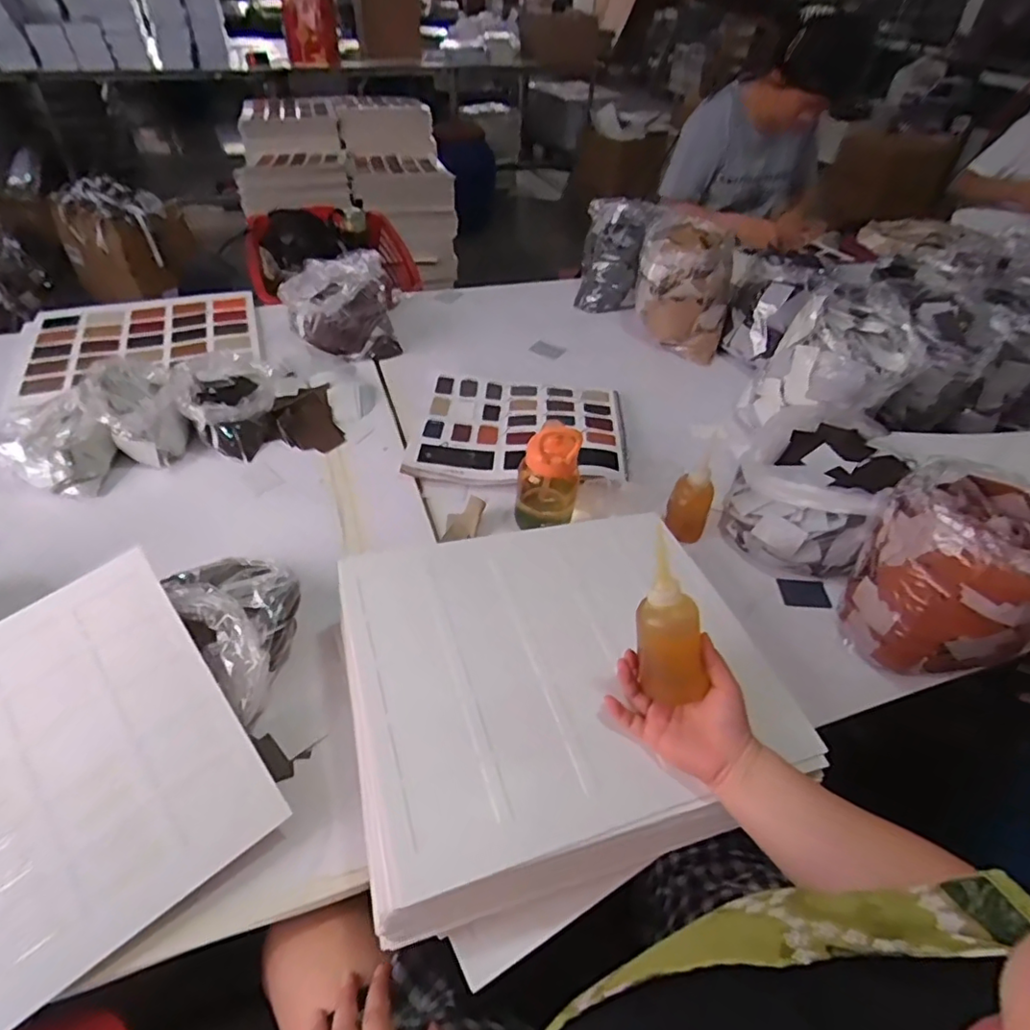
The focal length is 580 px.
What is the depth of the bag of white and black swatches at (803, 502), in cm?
89.2
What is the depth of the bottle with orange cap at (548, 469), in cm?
82.6
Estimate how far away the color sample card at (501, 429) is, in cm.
103.3
